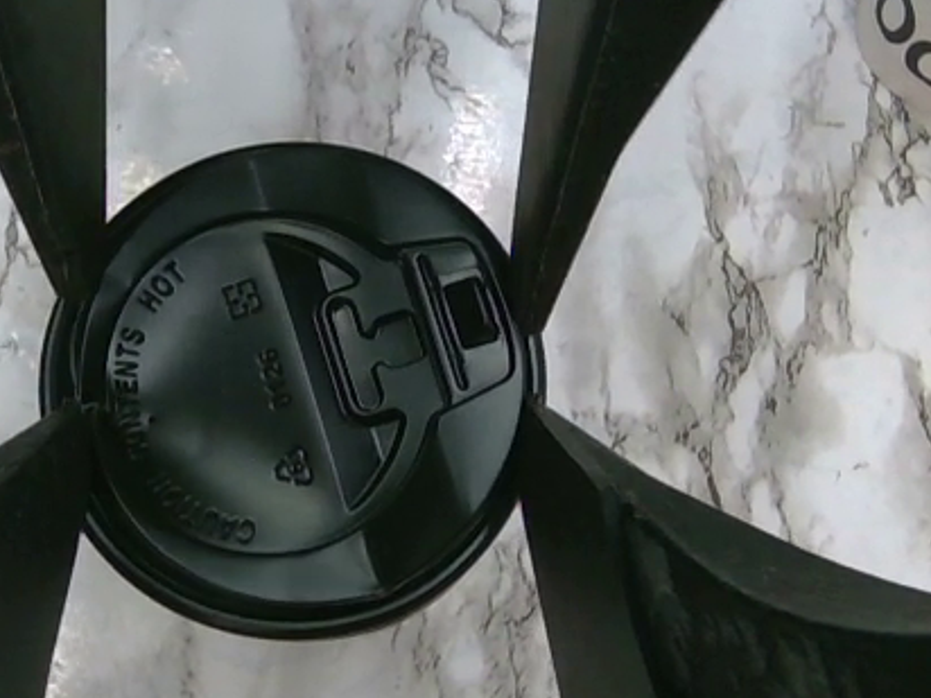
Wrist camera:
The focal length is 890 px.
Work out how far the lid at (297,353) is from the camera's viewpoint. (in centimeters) Estimated at 14.9 centimeters.
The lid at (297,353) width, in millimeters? About 72 millimeters across.
